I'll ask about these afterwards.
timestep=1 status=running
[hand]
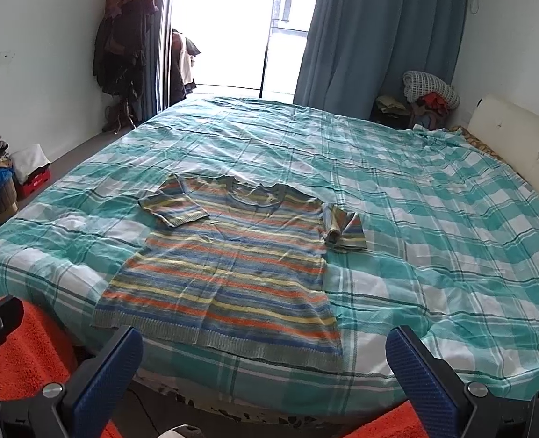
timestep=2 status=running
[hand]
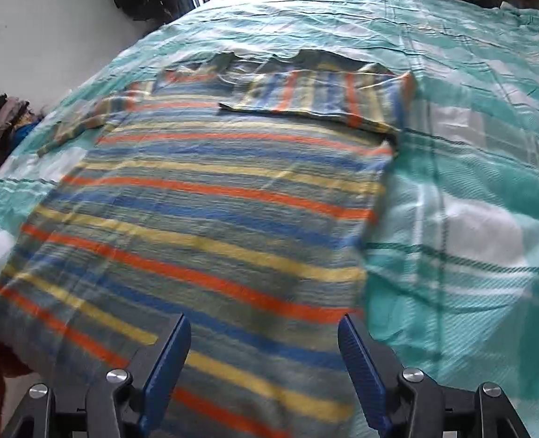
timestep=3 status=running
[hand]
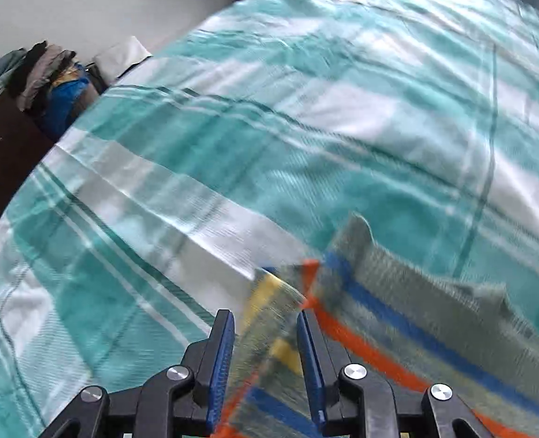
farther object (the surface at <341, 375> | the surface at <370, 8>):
surface at <370, 8>
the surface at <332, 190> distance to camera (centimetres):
18.9
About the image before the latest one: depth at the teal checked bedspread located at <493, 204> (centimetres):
20.5
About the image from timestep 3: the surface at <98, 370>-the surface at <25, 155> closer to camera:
surface at <98, 370>
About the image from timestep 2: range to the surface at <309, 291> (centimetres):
17.2
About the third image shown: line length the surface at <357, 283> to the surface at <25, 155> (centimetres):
128.6
